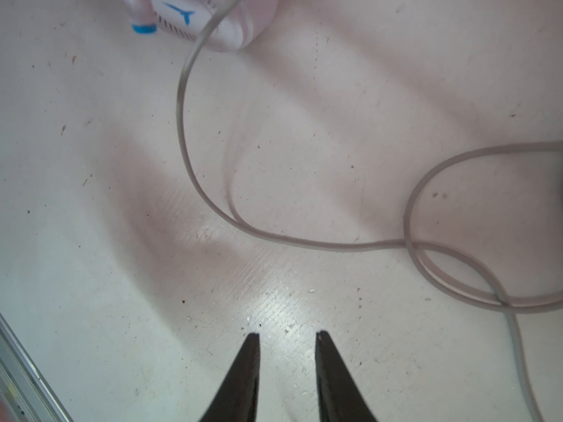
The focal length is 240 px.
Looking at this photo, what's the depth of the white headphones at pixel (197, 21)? ~5.5 inches
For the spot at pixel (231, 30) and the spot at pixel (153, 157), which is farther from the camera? The spot at pixel (153, 157)
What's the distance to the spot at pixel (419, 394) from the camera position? ~6.2 inches
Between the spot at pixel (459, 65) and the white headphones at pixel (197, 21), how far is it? ~6.2 inches
